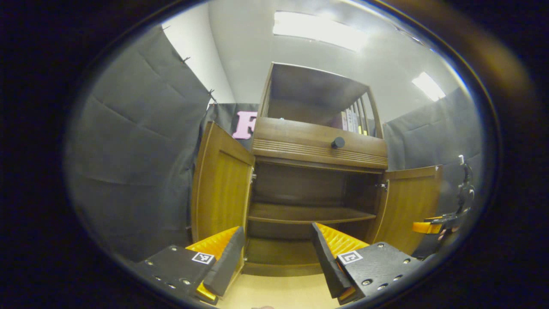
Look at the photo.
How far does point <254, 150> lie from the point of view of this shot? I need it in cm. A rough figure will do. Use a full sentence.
The camera sees point <254, 150> at a depth of 10 cm.
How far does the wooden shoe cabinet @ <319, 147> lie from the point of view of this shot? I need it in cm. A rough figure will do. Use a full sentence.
The camera sees the wooden shoe cabinet @ <319, 147> at a depth of 10 cm.
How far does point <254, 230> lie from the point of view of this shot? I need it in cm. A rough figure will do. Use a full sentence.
The camera sees point <254, 230> at a depth of 16 cm.
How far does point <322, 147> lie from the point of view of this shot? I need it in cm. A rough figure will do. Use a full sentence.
The camera sees point <322, 147> at a depth of 10 cm.
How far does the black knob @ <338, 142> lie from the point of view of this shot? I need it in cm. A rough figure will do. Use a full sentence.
The camera sees the black knob @ <338, 142> at a depth of 9 cm.
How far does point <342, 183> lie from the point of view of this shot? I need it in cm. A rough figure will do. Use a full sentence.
The camera sees point <342, 183> at a depth of 19 cm.
